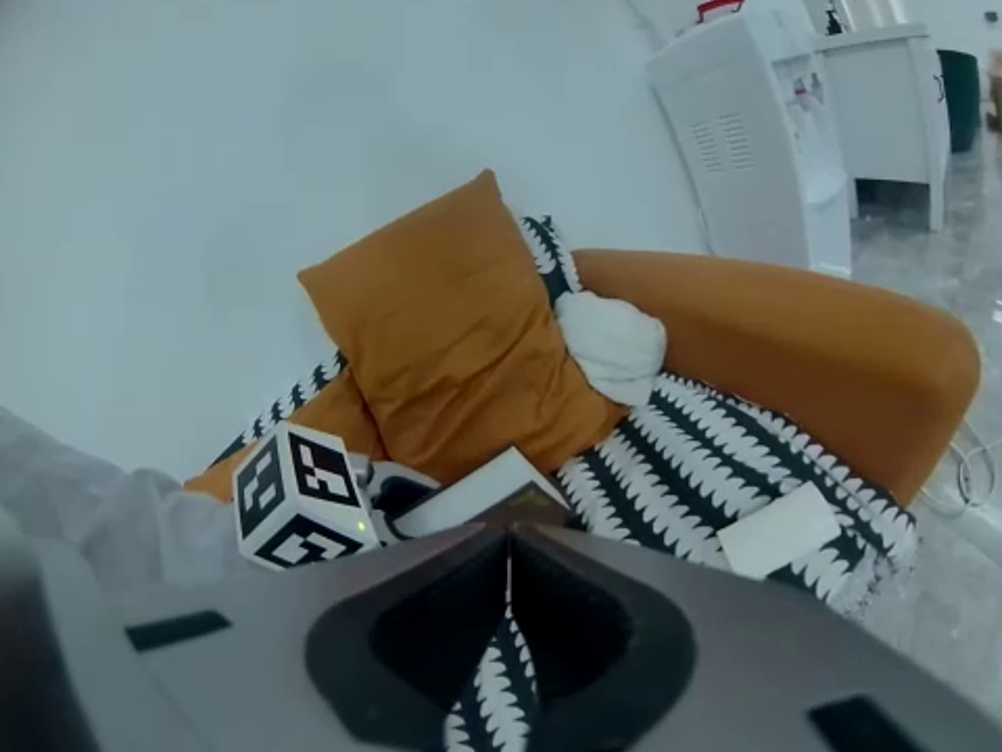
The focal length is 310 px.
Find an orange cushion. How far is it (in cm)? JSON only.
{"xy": [439, 314], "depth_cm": 45.1}
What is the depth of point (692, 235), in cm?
75.6
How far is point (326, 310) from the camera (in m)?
0.482
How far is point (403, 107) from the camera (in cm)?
47.7
